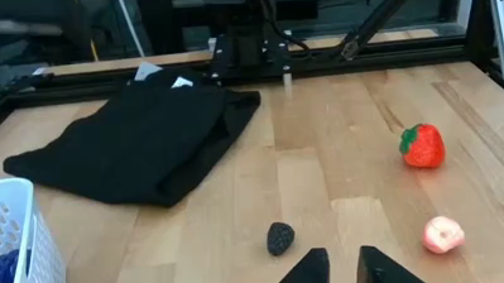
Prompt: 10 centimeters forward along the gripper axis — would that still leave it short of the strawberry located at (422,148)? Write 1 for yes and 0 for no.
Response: 1

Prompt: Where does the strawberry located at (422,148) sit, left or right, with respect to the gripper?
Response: right

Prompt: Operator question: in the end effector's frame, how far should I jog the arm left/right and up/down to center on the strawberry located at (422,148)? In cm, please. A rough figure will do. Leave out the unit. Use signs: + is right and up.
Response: [10, -4]

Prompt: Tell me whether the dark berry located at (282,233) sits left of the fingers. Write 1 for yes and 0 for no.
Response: 1

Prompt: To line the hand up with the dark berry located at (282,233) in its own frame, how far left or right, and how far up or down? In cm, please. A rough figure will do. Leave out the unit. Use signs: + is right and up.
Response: [-3, -9]

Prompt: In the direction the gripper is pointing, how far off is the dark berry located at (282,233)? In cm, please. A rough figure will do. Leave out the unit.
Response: 21

